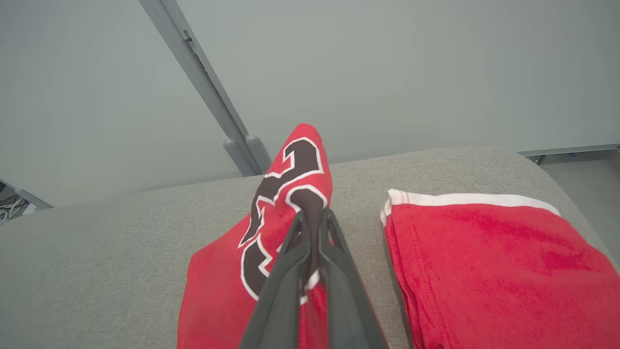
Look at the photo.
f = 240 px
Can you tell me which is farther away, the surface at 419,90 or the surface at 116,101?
the surface at 116,101
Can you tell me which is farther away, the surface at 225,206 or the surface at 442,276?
the surface at 225,206
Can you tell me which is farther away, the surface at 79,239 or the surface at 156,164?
the surface at 156,164
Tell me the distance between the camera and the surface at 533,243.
about 6.9 inches
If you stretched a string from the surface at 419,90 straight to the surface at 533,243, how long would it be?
about 17.1 inches
